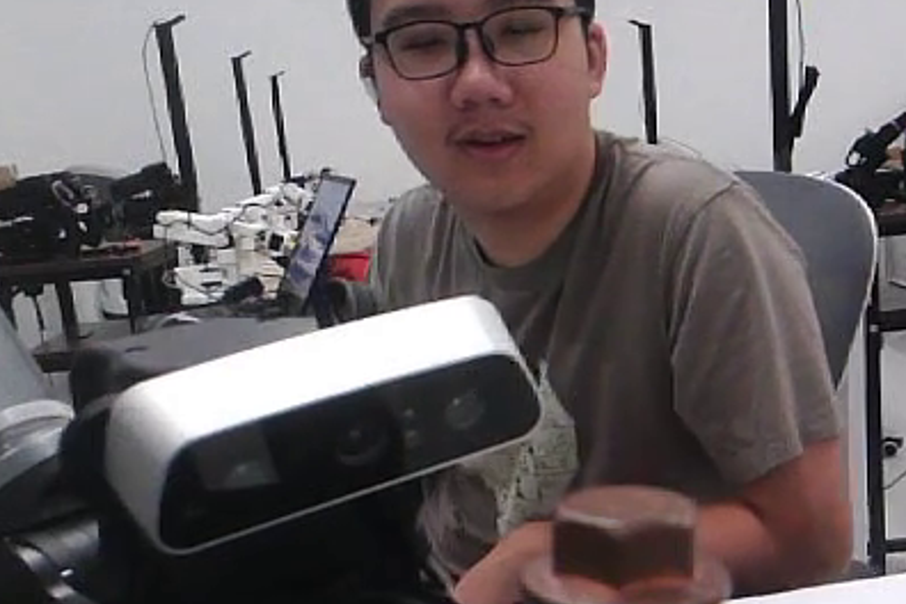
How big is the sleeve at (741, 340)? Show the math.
True size: about 19.3 cm
Endpoints: (710, 199), (770, 469)
Size in the image = sqrt((770 - 710)^2 + (469 - 199)^2) = 277 px
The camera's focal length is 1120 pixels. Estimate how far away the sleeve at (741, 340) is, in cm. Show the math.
Distance = focal length * true size / size in the image = 1120 * 19.3 / 277 = 78.0 cm
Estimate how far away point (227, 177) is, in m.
4.01
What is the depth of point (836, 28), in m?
4.18
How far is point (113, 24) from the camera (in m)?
3.89
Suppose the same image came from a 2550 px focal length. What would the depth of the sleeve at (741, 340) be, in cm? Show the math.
Distance = focal length * true size / size in the image = 2550 * 19.3 / 277 = 177.7 cm
